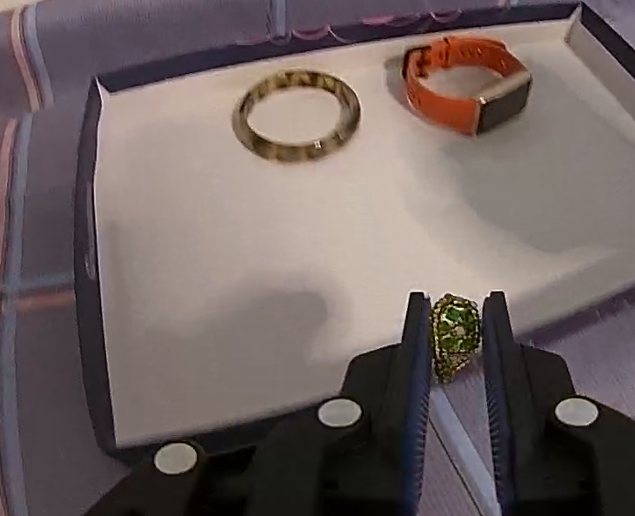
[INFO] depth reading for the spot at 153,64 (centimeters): 25.7
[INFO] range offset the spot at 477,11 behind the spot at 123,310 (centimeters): 6.6
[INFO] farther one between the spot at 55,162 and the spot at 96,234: spot at 55,162
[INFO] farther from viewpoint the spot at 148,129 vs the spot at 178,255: spot at 148,129
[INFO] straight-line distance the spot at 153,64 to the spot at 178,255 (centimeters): 10.5
